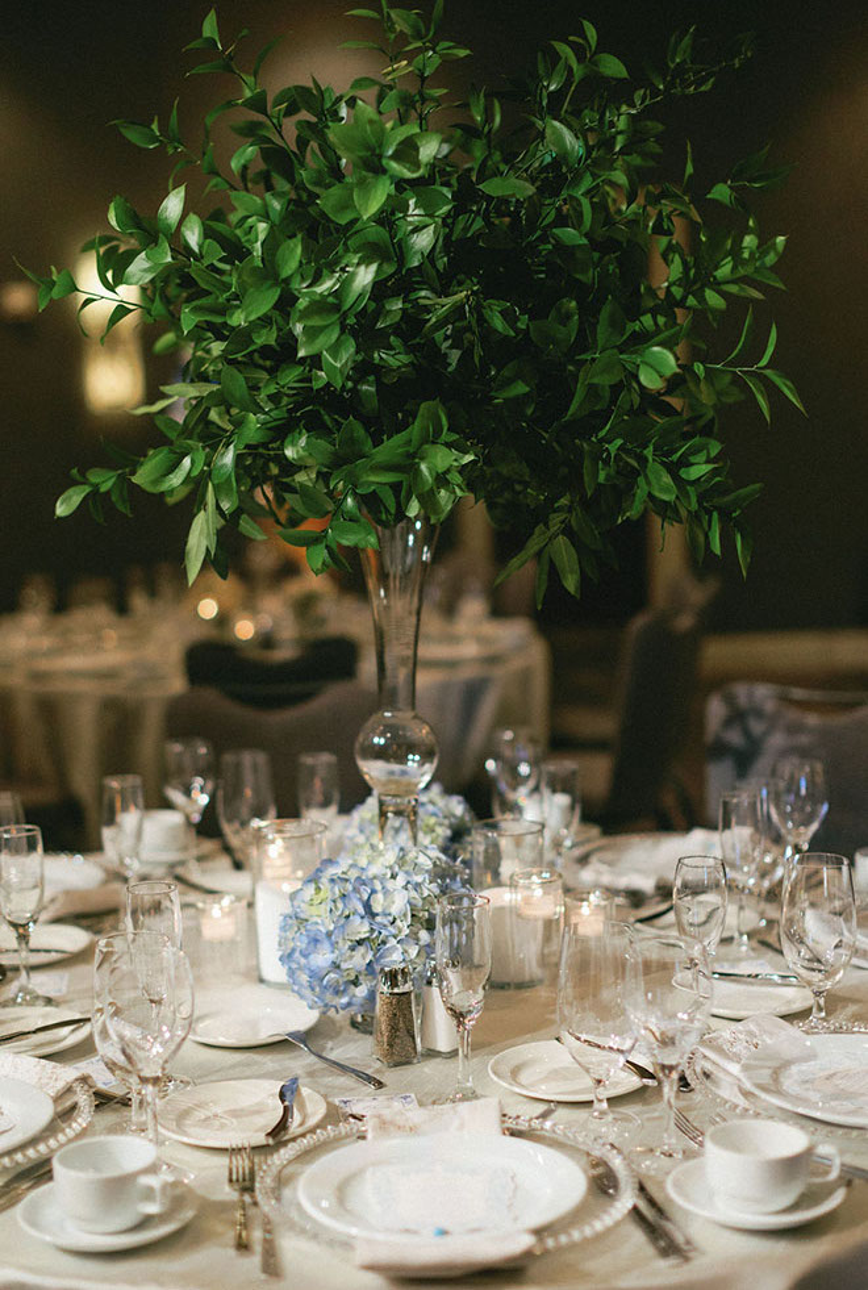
Question: What distance separates the spot at pixel 337,330 from the camera?
A) 2.12 meters
B) 1.03 meters
Answer: A)

Question: What's the depth to the beaded charger plate at 517,1126?
A) 2.99 meters
B) 1.26 meters
C) 4.60 meters
D) 1.94 meters
Answer: D)

Question: Find the distance between the tall glass vase at 397,643 and the camera.
A) 1.66 meters
B) 2.47 meters
Answer: B)

Question: From the camera's viewpoint, is the crystal glass at 597,1011 closer in than the spot at pixel 608,284?
A) No
B) Yes
Answer: B)

Question: nearer the camera? the spot at pixel 589,504 or the white dinner plate at 439,1186
A) the white dinner plate at 439,1186
B) the spot at pixel 589,504
Answer: A)

Question: What is the depth value of the wine glass at 667,1014?
A) 1.91 meters
B) 0.71 meters
C) 3.14 meters
D) 1.16 meters
Answer: A)

Question: What distance is the spot at pixel 741,906 from the camera at?
A) 1.27 meters
B) 2.59 meters
C) 5.25 meters
D) 0.63 meters
Answer: B)

